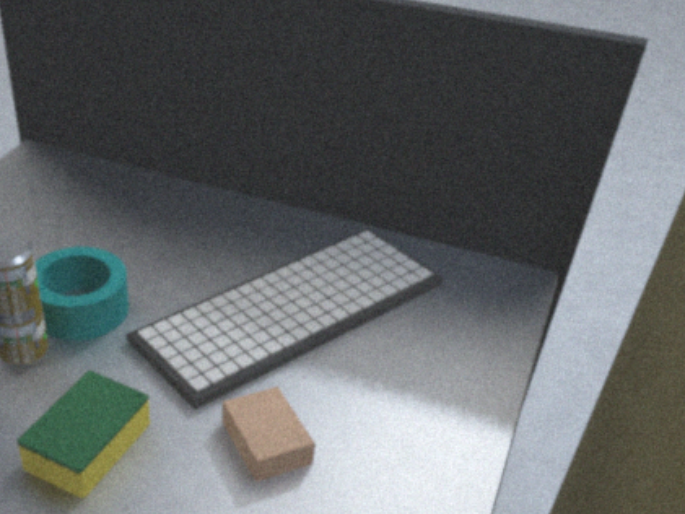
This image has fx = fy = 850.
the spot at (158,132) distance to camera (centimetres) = 116.8
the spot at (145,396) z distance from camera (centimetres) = 78.5
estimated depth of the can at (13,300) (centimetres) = 80.4
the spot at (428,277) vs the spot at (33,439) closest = spot at (33,439)
